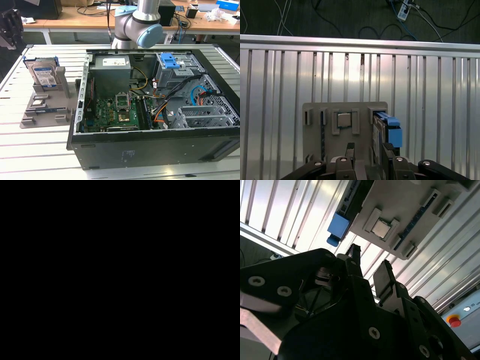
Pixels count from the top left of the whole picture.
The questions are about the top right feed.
### Give me the width of the small square chip seen at column 343, row 120, please.
3.1 cm.

### How far away does the small square chip seen at column 343, row 120 sit from the point where this was shot?
35.1 cm.

### How far is it from the grey holder seen at column 317, row 129 over to the small square chip seen at column 343, row 120?
7.0 cm.

### Which object has the greater depth, the disk seen at column 379, row 132 or the grey holder seen at column 317, row 129?
The grey holder.

